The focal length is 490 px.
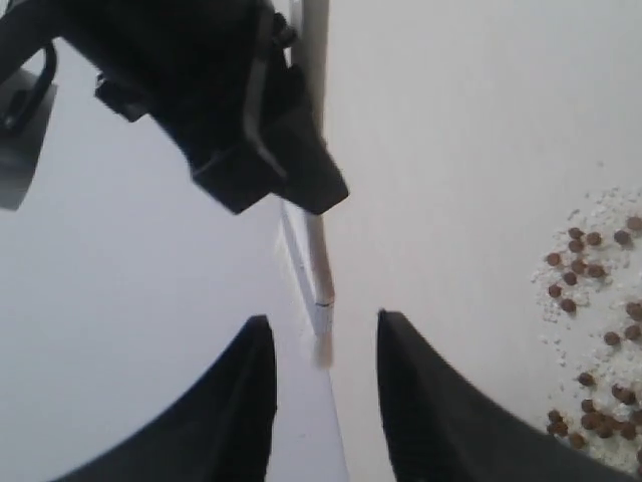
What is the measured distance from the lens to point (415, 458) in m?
0.081

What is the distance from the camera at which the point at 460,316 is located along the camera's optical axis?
1.237 feet

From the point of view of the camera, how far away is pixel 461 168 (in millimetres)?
372

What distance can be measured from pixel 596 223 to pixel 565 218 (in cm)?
2.0

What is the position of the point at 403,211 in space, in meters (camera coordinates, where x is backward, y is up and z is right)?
(-0.435, 0.006, 0.075)

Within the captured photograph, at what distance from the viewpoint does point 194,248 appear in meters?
0.544

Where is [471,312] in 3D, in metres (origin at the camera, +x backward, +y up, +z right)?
(-0.366, -0.069, 0.113)

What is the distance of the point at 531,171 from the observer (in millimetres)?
318

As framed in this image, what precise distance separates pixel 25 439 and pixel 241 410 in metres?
0.420

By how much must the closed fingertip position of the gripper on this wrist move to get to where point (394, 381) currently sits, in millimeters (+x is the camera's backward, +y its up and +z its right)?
(23, 0, 13)

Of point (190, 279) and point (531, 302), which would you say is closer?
point (531, 302)

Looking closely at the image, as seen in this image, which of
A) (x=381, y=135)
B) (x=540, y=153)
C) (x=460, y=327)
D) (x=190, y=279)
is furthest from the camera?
(x=190, y=279)

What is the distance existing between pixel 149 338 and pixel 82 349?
5.9cm

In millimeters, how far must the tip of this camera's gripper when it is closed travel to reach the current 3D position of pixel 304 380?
451

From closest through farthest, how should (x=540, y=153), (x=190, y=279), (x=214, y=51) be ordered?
(x=214, y=51)
(x=540, y=153)
(x=190, y=279)

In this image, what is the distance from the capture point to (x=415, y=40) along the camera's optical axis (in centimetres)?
41.5

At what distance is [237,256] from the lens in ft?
1.850

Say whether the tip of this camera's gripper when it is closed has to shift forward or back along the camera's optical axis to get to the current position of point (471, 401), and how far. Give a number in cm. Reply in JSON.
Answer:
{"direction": "back", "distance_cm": 4.1}

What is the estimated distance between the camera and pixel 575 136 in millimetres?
290

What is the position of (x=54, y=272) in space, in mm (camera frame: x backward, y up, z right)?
(-471, -51, -250)

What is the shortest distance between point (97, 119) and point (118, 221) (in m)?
0.118

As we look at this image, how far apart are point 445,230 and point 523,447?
332 millimetres

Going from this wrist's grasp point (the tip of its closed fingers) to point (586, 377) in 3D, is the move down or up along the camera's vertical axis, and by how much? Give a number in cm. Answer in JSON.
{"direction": "down", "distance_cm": 5.8}

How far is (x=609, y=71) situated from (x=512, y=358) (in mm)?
188

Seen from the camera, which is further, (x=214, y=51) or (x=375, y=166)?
(x=375, y=166)

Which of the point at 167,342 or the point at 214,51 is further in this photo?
the point at 167,342

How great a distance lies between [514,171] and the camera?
1.079ft
